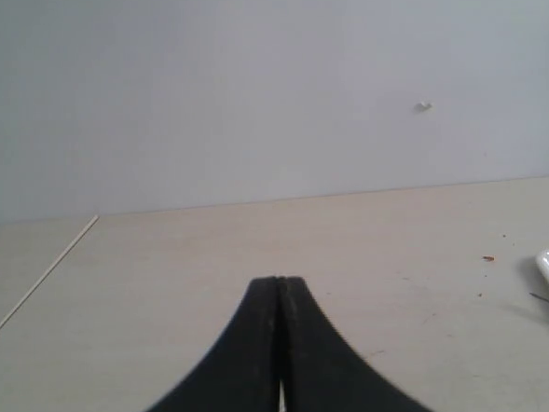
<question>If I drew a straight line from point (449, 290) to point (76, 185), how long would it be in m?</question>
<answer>0.55 m</answer>
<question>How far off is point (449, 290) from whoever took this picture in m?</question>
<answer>0.47 m</answer>
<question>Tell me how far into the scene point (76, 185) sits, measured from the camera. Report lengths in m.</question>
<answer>0.71 m</answer>
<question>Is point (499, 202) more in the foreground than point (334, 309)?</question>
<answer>No</answer>
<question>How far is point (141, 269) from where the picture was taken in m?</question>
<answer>0.58 m</answer>
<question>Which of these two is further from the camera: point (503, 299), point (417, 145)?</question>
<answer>Point (417, 145)</answer>
